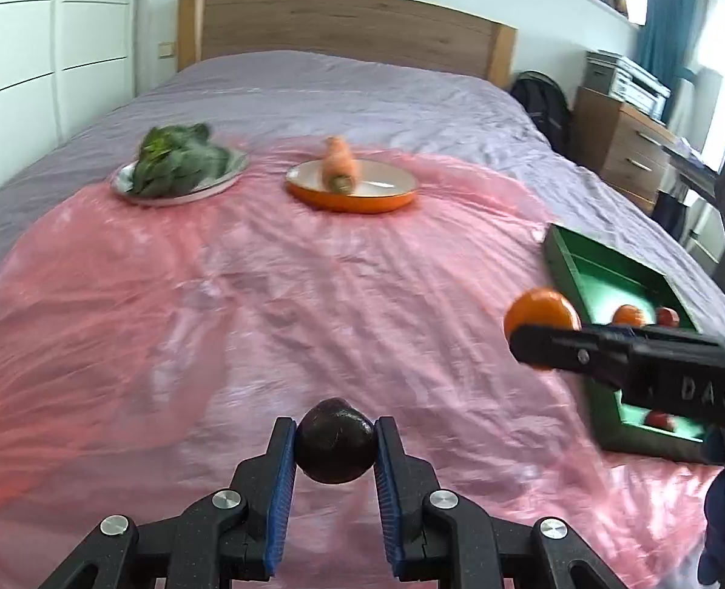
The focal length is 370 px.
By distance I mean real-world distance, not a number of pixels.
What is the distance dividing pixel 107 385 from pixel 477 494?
0.752 feet

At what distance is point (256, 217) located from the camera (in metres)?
0.370

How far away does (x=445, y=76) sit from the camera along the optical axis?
1292 millimetres

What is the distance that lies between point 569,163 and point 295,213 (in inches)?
38.38

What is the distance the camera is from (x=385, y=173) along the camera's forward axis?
1.684 feet

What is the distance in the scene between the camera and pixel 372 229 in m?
0.378

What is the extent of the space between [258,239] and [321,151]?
0.275 metres

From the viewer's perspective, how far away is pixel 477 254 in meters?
0.367

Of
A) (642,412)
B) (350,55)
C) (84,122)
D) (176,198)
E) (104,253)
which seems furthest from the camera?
(350,55)

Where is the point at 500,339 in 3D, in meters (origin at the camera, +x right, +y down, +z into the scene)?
(0.105, 0.032, 0.269)

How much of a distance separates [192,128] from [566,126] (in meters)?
1.779

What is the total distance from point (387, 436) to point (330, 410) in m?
0.020

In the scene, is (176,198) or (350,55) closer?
(176,198)

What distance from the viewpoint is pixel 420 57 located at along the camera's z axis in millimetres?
1433

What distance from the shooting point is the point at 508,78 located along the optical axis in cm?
148.8

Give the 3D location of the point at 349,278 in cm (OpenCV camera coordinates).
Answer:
(-1.1, -1.3, 30.4)

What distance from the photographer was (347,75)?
1.169 metres

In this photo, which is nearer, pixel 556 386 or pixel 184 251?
pixel 556 386

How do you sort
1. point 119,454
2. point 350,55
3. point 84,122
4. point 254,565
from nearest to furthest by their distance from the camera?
point 254,565, point 119,454, point 84,122, point 350,55

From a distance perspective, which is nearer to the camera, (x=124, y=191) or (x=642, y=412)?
(x=642, y=412)

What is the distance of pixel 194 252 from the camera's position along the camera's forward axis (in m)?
0.307

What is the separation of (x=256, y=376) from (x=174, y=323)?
8.1 centimetres

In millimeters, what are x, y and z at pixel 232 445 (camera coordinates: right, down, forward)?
(-70, 81, 182)
